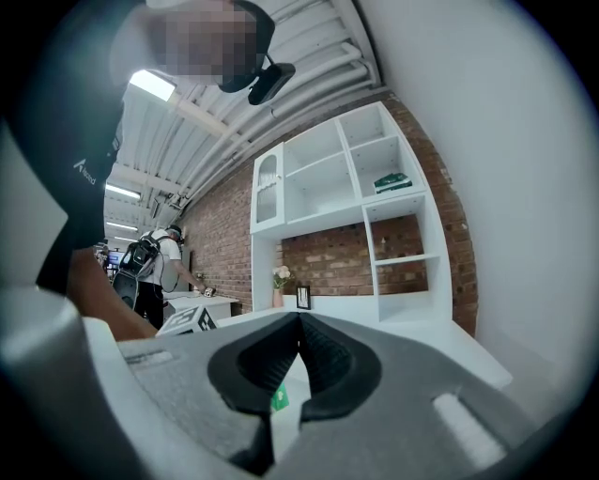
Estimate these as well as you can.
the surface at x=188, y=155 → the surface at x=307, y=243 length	106.9 inches.
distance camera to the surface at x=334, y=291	35.6 inches.
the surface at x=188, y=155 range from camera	75.9 inches.
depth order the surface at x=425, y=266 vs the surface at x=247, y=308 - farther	The surface at x=247, y=308.
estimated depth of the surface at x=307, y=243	42.3 inches.
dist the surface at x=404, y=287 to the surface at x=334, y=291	17.0 inches.
